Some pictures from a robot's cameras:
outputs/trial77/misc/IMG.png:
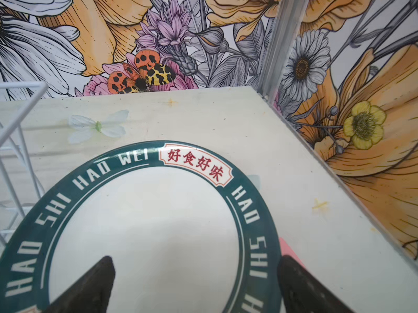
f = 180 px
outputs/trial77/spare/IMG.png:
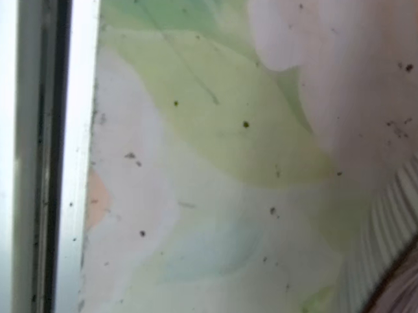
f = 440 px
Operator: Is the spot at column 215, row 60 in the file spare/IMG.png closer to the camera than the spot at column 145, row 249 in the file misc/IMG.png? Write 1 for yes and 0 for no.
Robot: 1
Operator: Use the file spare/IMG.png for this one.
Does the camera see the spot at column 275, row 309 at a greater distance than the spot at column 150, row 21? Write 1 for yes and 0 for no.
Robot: 1
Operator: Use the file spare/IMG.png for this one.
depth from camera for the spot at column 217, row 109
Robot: 11.6 cm
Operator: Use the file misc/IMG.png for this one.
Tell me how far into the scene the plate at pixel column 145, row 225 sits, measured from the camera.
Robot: 16.0 cm
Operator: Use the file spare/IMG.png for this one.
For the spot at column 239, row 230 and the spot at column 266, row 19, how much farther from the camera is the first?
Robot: 2.4 cm
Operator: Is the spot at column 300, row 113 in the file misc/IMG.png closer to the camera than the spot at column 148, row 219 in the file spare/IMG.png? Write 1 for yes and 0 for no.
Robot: 0
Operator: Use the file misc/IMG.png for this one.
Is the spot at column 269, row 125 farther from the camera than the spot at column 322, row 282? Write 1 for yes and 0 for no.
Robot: 1
